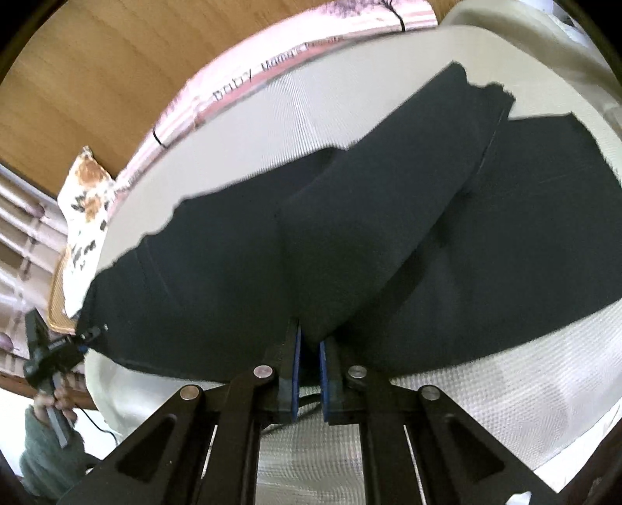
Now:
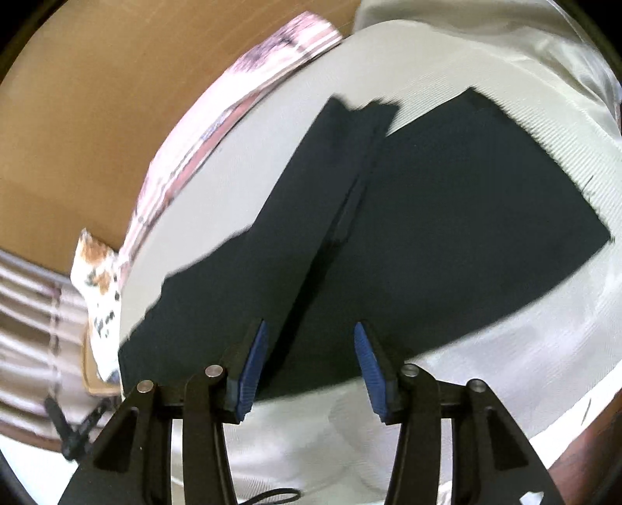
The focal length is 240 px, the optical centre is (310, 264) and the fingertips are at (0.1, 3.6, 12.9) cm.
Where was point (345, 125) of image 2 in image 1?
[466, 92]
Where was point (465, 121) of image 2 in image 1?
[566, 139]
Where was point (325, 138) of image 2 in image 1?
[448, 99]
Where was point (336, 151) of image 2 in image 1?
[461, 115]
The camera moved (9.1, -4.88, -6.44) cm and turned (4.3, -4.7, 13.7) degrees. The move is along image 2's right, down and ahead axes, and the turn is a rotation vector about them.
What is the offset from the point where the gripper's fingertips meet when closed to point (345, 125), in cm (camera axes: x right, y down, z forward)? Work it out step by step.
In image 1: (466, 92)
Lens distortion: too large to triangulate
Estimated depth ≈ 22.7 cm
Right of the camera ≈ 3.8 cm
Down from the camera ≈ -15.2 cm
From the fingertips = (right, down, depth) - fingertips = (3.8, -15.2, 22.7) - (0.1, 3.6, 12.9) = (3.7, -18.8, 9.8) cm
Would closing now pinch that exact spot? no
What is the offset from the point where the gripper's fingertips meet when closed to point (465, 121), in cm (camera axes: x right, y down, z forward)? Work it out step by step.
In image 1: (566, 139)
Lens distortion: too large to triangulate
Estimated depth ≈ 15.7 cm
Right of the camera ≈ 14.3 cm
Down from the camera ≈ -13.3 cm
From the fingertips = (right, down, depth) - fingertips = (14.3, -13.3, 15.7) - (0.1, 3.6, 12.9) = (14.2, -16.9, 2.8) cm
Would closing now pinch that exact spot? no
